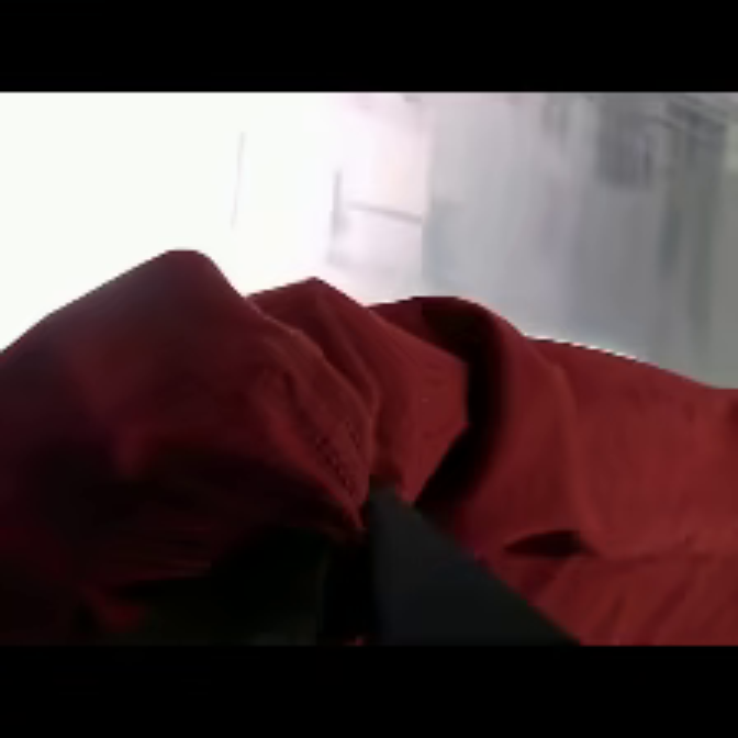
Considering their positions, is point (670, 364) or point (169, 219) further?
point (670, 364)

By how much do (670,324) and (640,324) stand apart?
24mm

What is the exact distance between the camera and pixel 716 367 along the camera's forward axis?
0.41m

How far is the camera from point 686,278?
0.39 m

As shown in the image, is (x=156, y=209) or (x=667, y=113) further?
(x=667, y=113)

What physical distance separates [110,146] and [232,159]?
1.48 inches

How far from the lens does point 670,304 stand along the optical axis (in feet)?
1.25

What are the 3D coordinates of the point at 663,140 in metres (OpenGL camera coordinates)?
(0.150, 0.113, -0.371)

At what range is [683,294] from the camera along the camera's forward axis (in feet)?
1.27

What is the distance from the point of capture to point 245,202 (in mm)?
243

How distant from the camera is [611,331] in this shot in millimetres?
354

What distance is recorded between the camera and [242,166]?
0.24m

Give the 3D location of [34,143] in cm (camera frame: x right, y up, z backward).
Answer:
(-8.1, 6.2, -20.6)

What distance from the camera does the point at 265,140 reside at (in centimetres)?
24.6

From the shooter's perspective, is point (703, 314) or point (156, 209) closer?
point (156, 209)

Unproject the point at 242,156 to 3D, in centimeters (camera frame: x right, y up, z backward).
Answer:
(-3.1, 6.9, -24.2)

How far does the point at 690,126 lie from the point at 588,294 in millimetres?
113

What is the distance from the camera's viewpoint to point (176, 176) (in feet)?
0.75

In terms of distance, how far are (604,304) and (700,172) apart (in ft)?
0.33

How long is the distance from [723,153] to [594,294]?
12.6 cm
